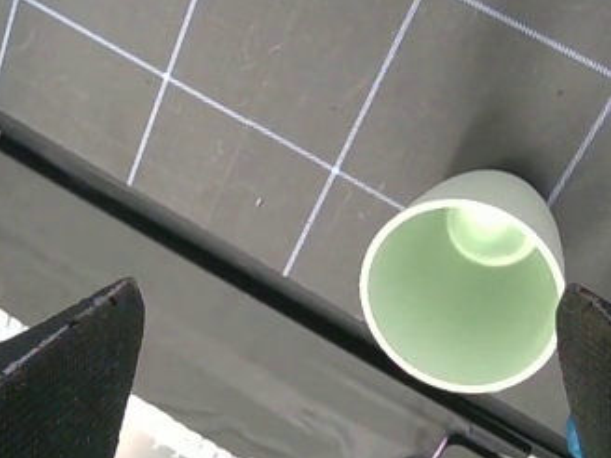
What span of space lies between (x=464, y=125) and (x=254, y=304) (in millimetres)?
162

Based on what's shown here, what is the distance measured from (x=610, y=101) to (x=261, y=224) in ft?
0.641

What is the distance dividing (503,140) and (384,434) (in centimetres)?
18.4

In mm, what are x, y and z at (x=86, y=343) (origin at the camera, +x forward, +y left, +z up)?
(121, 35, -18)

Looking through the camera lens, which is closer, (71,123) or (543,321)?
(543,321)

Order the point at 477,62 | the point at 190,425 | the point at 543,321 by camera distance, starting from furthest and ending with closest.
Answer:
1. the point at 190,425
2. the point at 477,62
3. the point at 543,321

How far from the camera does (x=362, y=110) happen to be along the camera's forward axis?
0.373 metres

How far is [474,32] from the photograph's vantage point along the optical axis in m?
0.341

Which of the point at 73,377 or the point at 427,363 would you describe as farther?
the point at 427,363

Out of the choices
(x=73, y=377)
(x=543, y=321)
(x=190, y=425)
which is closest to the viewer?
(x=73, y=377)

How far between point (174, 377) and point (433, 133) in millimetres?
225

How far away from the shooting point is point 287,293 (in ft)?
1.392

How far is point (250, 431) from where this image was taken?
0.454 m

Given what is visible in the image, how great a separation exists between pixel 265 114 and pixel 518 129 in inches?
5.27

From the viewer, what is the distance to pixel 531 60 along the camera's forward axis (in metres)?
0.336

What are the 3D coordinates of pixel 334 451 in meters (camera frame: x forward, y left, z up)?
(0.438, -0.018, -0.132)

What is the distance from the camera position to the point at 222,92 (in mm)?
398

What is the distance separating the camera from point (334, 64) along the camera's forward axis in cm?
37.1

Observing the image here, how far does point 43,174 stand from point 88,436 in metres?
0.363

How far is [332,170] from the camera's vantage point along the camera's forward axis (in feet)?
1.276

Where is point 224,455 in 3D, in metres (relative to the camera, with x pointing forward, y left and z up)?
(0.467, 0.050, -0.142)

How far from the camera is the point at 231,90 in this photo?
1.300 ft

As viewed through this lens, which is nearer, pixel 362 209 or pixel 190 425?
pixel 362 209
